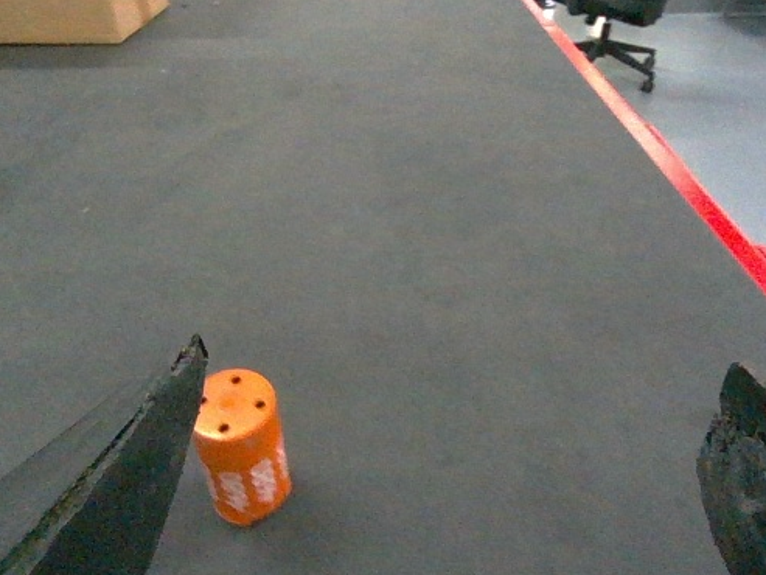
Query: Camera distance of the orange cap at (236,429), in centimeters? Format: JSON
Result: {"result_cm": 30.8}
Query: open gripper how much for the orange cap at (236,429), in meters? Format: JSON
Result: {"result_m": 0.043}
